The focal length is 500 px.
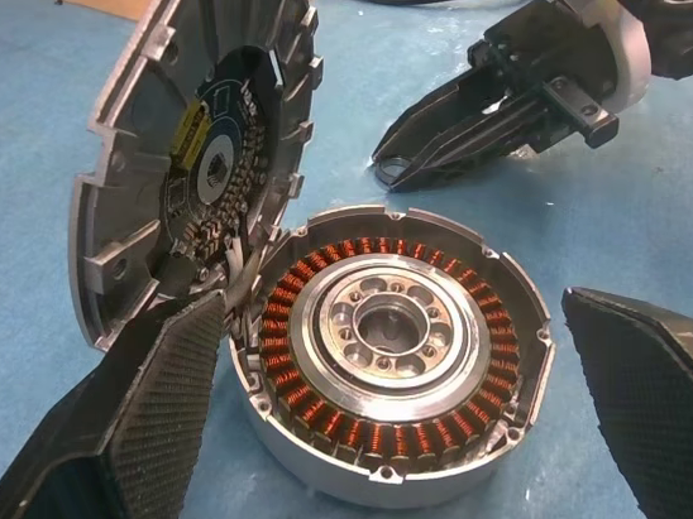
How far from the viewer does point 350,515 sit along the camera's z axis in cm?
13.4

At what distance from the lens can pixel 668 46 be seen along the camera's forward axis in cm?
17.9

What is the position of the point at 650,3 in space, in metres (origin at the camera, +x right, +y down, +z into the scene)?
(0.092, -0.078, 0.152)

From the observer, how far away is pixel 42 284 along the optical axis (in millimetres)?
185

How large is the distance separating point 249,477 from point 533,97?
18.2cm

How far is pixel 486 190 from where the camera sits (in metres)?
0.232

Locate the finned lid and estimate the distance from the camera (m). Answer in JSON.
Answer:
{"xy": [192, 168], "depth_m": 0.105}

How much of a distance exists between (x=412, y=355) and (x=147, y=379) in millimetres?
87

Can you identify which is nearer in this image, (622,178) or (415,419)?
(415,419)

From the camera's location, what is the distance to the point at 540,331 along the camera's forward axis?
14.4cm

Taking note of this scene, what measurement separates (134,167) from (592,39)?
7.22 inches

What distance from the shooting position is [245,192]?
0.134 meters

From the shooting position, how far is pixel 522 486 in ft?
0.463

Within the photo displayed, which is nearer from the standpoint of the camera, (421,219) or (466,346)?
(466,346)

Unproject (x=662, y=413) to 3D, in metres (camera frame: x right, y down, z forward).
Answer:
(0.045, 0.022, 0.072)

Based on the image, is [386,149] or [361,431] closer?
[361,431]

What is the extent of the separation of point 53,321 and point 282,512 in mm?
106

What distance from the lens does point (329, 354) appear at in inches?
5.46
